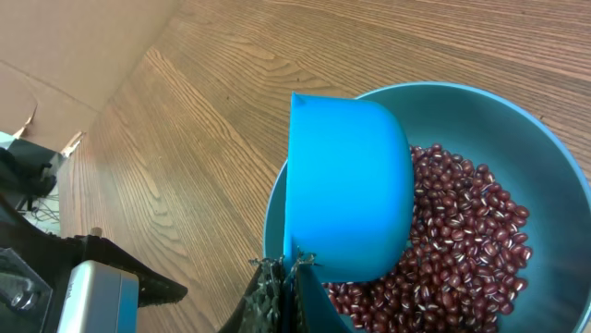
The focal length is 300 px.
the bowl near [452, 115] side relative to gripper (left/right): right
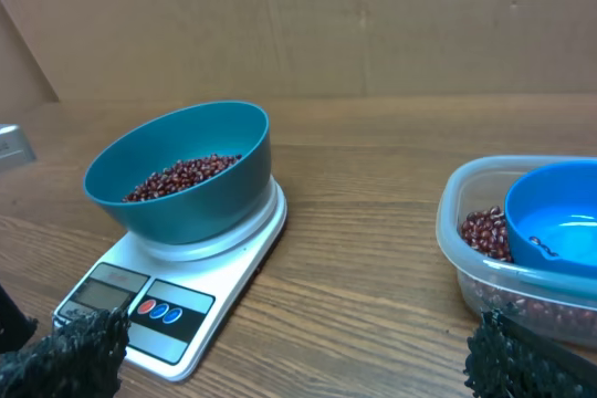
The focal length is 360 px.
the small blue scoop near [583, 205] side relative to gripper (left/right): right
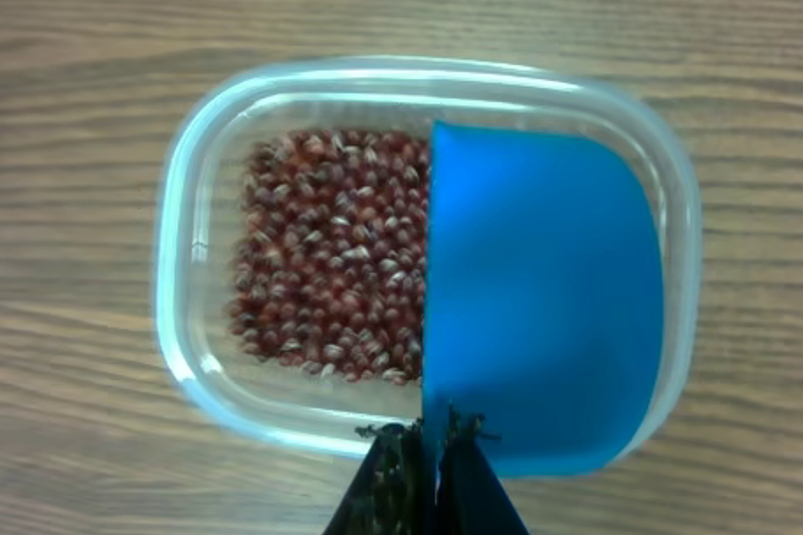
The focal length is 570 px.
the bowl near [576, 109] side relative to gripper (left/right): right
